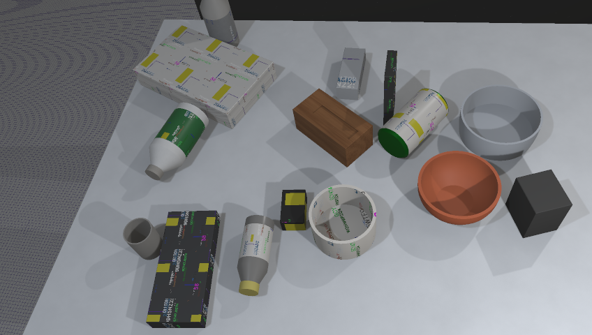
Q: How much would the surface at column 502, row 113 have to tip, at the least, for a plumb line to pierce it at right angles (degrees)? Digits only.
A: 0
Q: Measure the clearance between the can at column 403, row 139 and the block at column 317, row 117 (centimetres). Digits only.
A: 0.8
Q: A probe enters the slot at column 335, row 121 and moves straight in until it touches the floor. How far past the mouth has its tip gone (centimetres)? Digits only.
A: 0.3
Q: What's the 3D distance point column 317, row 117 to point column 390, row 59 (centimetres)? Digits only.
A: 15.8
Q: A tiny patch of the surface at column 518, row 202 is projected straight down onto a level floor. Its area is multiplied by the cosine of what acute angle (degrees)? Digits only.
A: 90
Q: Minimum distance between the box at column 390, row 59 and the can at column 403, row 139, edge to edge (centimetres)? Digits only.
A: 0.4
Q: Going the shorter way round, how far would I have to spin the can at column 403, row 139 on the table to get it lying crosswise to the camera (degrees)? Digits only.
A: 46
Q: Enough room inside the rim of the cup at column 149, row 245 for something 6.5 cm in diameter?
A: nope
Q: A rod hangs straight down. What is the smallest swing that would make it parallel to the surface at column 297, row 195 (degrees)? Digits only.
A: 90
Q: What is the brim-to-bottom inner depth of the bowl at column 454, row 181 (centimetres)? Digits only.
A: 5.2
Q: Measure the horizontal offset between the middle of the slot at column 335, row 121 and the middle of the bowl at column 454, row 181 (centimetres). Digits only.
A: 23.4
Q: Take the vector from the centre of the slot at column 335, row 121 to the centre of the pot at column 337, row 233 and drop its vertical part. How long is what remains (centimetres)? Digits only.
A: 18.3
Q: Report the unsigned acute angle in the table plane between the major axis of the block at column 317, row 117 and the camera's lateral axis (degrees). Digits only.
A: 47
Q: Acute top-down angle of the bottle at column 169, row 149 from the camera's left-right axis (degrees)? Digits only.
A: 66
